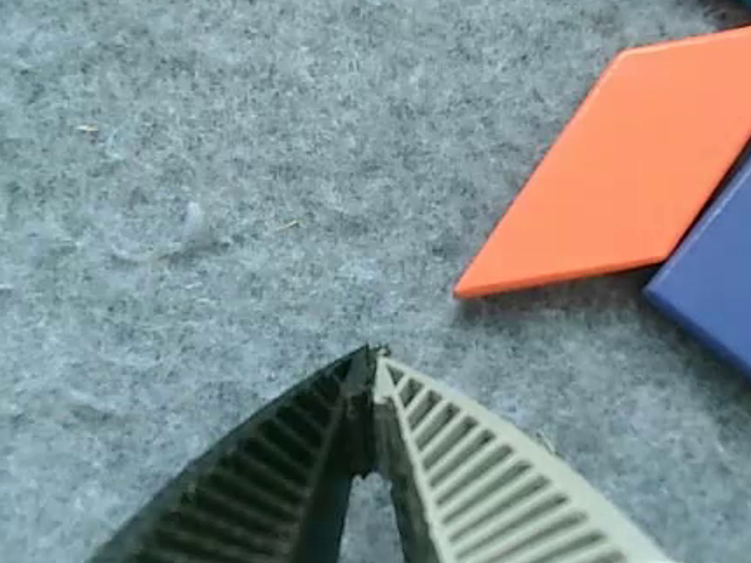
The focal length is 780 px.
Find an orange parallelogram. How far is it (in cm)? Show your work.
Pixel: (645, 152)
Edges: (577, 110), (706, 200)
Apparent size = sqrt((706 - 577)^2 + (200 - 110)^2) = 157 px
Actual size: about 2.5 cm
Distance = focal length * actual size / apparent size = 780 * 2.5 / 157 = 12.4 cm
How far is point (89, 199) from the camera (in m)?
0.15
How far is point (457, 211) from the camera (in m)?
0.14
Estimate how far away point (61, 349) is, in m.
0.14
